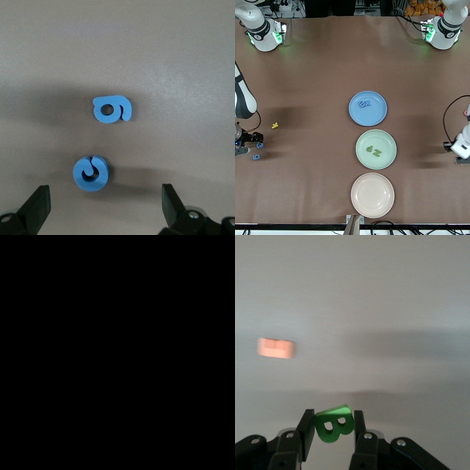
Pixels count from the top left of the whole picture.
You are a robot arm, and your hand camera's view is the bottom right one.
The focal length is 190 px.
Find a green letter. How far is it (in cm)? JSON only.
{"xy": [333, 423], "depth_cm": 15.5}
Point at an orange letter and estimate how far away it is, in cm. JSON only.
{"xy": [276, 347], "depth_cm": 21.0}
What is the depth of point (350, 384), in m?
0.217
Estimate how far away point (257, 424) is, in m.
0.227
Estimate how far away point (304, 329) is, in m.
0.214
